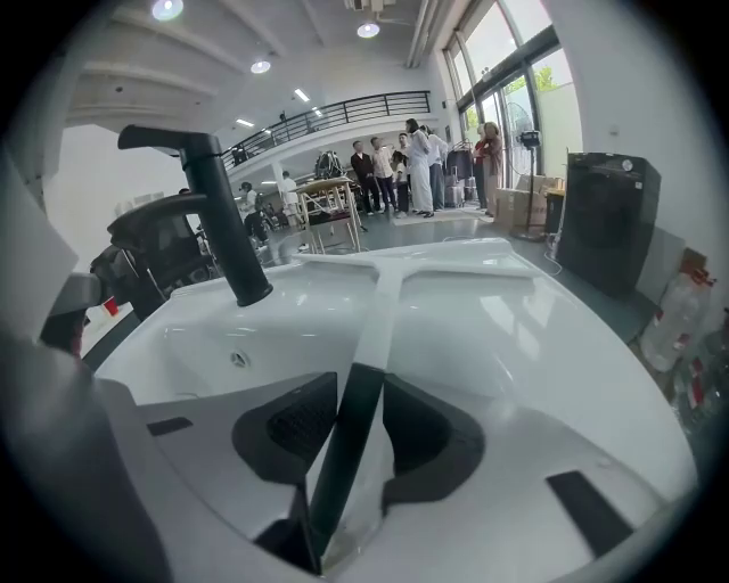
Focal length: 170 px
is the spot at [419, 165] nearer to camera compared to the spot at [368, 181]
Yes
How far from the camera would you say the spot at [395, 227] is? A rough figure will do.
Close to 2.4 metres.
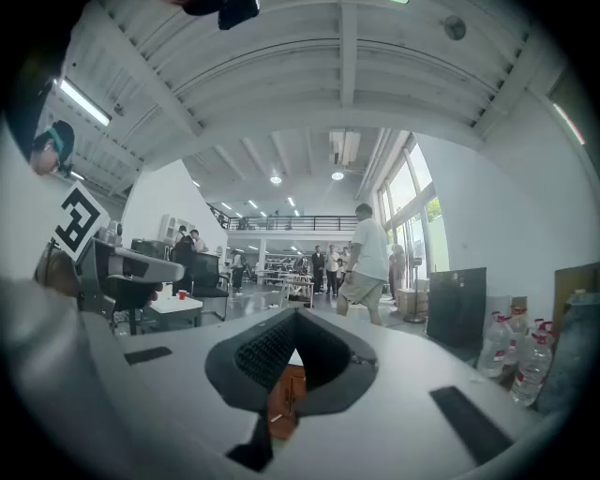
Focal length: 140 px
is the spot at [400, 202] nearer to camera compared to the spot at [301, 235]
Yes
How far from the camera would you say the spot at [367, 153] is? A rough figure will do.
Close to 4.8 metres.
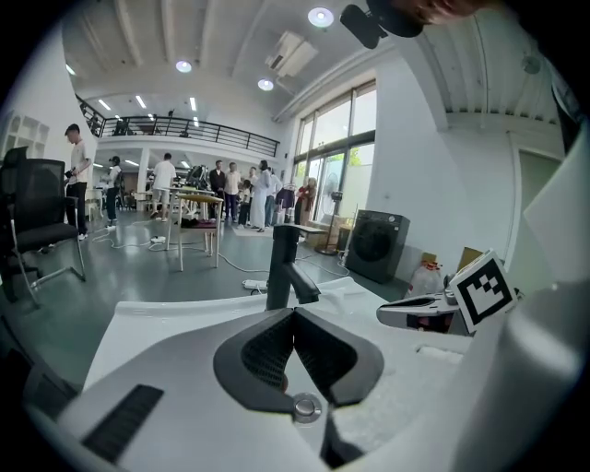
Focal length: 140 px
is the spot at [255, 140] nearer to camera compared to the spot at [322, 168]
No
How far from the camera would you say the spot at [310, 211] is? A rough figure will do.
Close to 3.5 metres.
